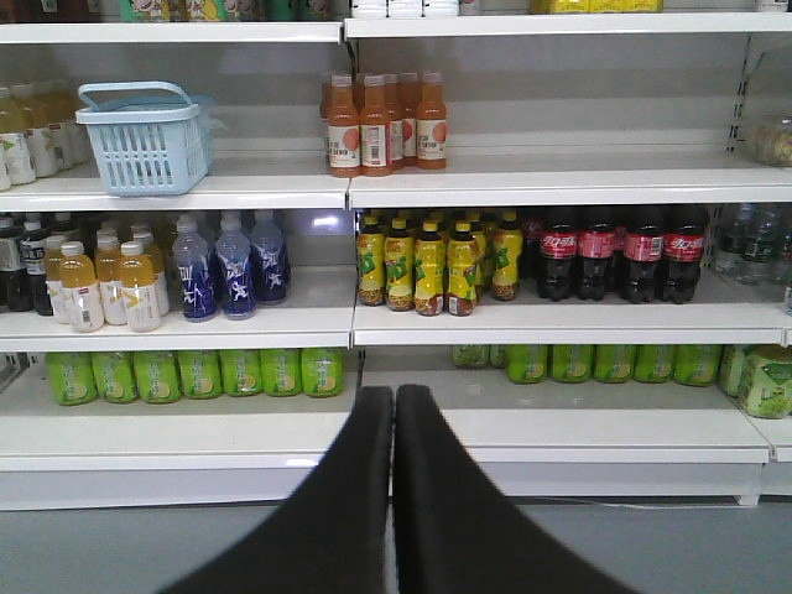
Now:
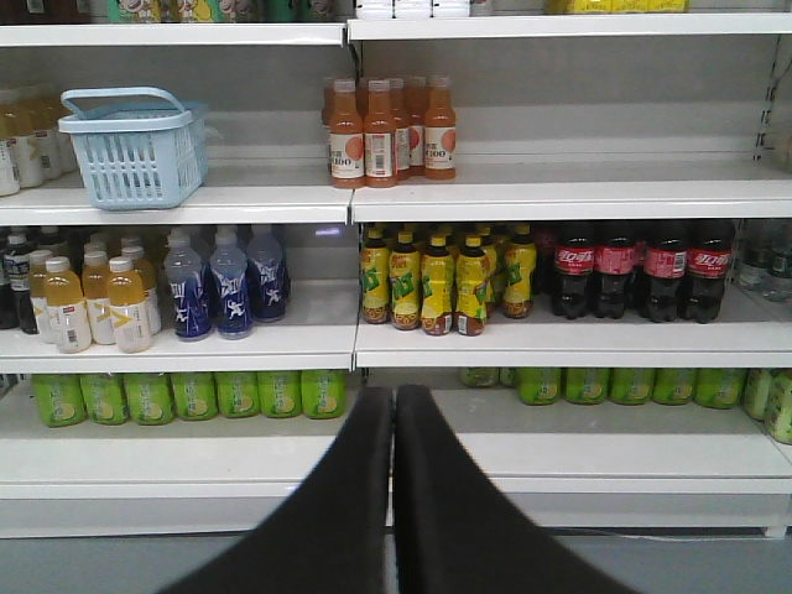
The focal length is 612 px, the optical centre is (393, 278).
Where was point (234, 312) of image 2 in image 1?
[239, 294]
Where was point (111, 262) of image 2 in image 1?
[123, 247]
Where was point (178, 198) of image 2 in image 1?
[187, 185]
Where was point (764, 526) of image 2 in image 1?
[737, 494]
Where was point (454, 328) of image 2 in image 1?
[446, 309]
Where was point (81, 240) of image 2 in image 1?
[92, 227]
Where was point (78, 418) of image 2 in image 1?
[90, 397]
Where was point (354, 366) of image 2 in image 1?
[352, 345]
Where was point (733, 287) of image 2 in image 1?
[709, 272]
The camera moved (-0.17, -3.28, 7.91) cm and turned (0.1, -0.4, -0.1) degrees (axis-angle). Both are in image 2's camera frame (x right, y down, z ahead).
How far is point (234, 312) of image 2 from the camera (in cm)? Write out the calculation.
In image 1: (239, 294)
Lens distortion: small
Corrected for the turn = (239, 294) rotated by (-0.1, 0.4, 0.1) degrees = (243, 295)
Disparity in y = 295 − 312 = -17 px
Pixels from centre = 295 − 278 = 17 px
Depth = (focal length × move down − pixels from centre × move ahead) / disparity = (612 × (-3.28) − 17 × 7.91) / (-17) = (-2007.36 − 134.47) / (-17) = -2141.83 / (-17) = 126.0 cm
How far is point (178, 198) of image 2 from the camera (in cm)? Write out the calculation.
In image 1: (187, 185)
Lens distortion: small
Corrected for the turn = (187, 185) rotated by (-0.1, 0.4, 0.1) degrees = (192, 186)
Disparity in x = 192 − 178 = 14 px
Pixels from centre = 192 − 393 = -201 px
Depth = (focal length × move right − pixels from centre × move ahead) / disparity = (612 × (-0.17) − (-201) × 7.91) / 14 = (-104.04 − (-1589.91)) / 14 = 1485.87 / 14 = 106.1 cm
